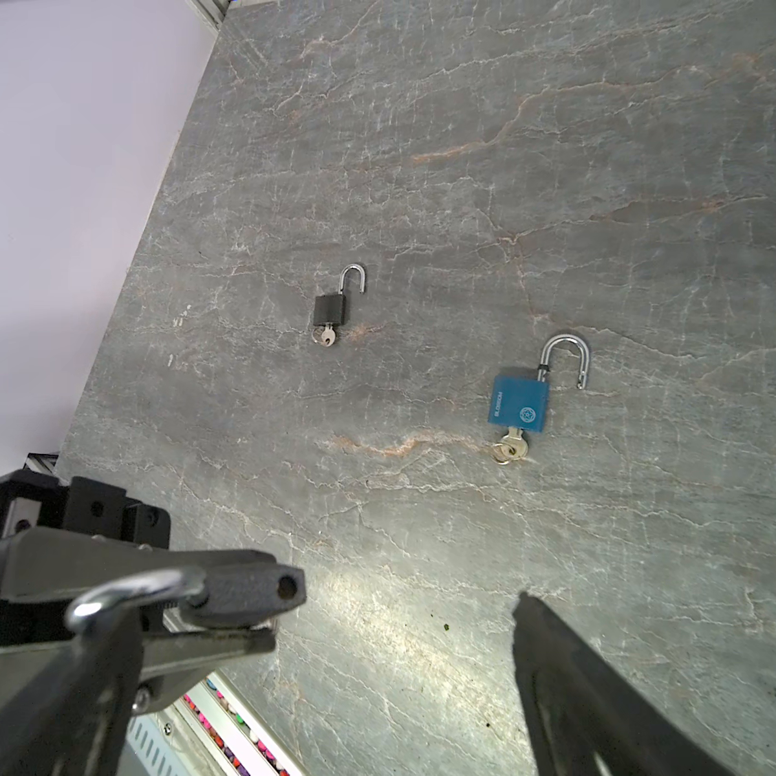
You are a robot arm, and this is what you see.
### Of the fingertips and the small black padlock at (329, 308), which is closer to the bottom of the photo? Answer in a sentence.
The fingertips are closer to the bottom edge than the small black padlock at (329, 308).

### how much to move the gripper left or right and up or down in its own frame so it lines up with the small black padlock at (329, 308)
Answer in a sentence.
To line the gripper up with the small black padlock at (329, 308) in its own frame, it should move 0.8 centimetres to the right and 5.4 centimetres down.

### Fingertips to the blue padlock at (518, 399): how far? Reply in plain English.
Straight-line range from the fingertips to the blue padlock at (518, 399): 27.2 centimetres.

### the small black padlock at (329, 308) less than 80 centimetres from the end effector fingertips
Yes

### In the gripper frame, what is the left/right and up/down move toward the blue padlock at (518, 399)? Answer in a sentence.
Aligning the claw with the blue padlock at (518, 399) in the gripper's own frame takes 14.6 centimetres to the right and 7.4 centimetres down.

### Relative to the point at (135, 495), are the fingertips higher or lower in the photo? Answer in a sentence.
In the photo, the fingertips appear lower than the point at (135, 495).

